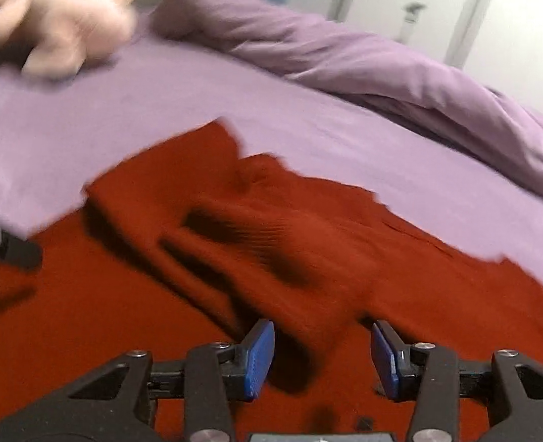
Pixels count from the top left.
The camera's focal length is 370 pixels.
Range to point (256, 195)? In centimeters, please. ~34.1 centimeters
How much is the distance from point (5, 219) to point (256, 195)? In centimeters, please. ~22.2 centimeters
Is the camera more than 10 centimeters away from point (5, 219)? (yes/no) yes
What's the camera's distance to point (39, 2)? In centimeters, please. ~46.1 centimeters
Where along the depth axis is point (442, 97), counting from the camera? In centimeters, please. ~73.5 centimeters
